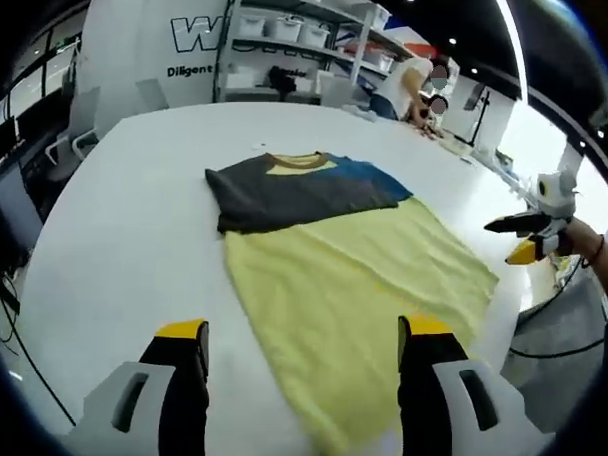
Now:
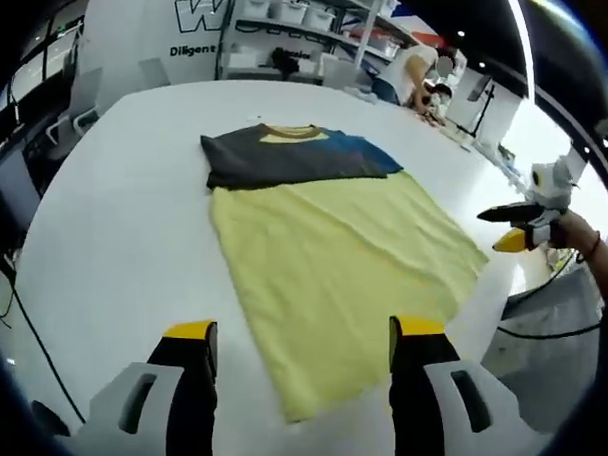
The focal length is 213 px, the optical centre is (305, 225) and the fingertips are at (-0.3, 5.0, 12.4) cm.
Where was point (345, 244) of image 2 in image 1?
[363, 286]
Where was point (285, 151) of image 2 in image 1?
[293, 184]
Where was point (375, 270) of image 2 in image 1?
[395, 310]
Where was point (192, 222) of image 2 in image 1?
[205, 272]
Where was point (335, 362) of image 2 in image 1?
[362, 405]
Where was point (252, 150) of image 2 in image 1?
[260, 185]
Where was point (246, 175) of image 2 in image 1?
[258, 216]
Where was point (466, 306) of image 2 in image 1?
[480, 332]
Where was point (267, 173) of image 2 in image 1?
[278, 212]
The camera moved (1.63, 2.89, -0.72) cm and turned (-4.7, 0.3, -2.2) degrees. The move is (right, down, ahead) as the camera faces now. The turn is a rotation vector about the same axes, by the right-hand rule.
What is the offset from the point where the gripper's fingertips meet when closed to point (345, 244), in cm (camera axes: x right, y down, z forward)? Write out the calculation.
In image 1: (363, 286)
Lens distortion: too large to triangulate
Estimated depth ≈ 21.9 cm
Right of the camera = (x − centre x) × depth / focal length = (345 − 305) × 21.9 / 213 = 4.1 cm
Down from the camera = (y − centre y) × depth / focal length = (244 − 225) × 21.9 / 213 = 2.0 cm
From the fingertips = (right, down, depth) − fingertips = (4.1, 2.0, 21.9) − (-0.3, 5.0, 12.4) = (4.4, -3.0, 9.5) cm
If I closed now, would that point be between the fingertips? no
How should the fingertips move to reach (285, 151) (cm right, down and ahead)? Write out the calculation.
In image 1: (293, 184)
Lens distortion: too large to triangulate
Estimated depth ≈ 32.6 cm
Right of the camera ≈ -3.1 cm
Down from the camera ≈ -11.9 cm
From the fingertips = (right, down, depth) − fingertips = (-3.1, -11.9, 32.6) − (-0.3, 5.0, 12.4) = (-2.8, -16.9, 20.2) cm
If I closed now, would that point be between the fingertips? no
